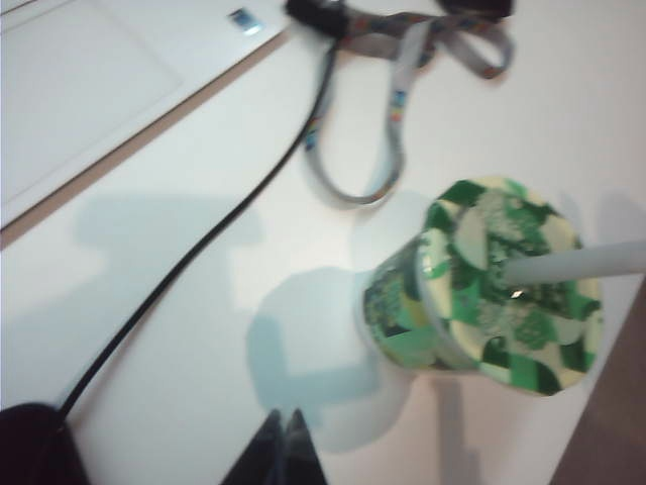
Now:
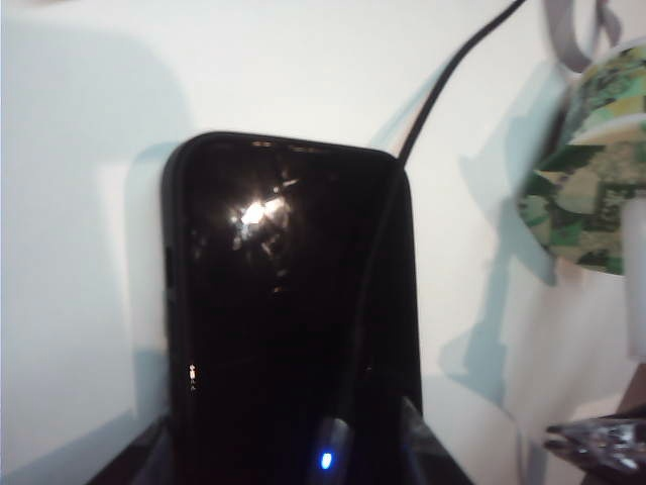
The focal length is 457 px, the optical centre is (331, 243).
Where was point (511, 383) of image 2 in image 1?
out of view
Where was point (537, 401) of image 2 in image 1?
out of view
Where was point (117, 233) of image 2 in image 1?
out of view
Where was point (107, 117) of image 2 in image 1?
out of view
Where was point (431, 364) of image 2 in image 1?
out of view
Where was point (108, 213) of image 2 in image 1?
out of view
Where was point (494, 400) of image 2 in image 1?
out of view
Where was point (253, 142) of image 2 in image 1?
out of view
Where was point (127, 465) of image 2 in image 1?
on the gripper
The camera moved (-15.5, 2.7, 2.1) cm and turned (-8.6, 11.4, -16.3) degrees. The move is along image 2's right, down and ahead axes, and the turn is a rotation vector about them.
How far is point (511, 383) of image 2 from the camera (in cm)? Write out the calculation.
Match in image 1: out of view, so can't triangulate
Estimated depth ≈ 20.9 cm
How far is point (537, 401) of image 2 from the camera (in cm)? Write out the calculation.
Match in image 1: out of view, so can't triangulate
Estimated depth ≈ 22.3 cm
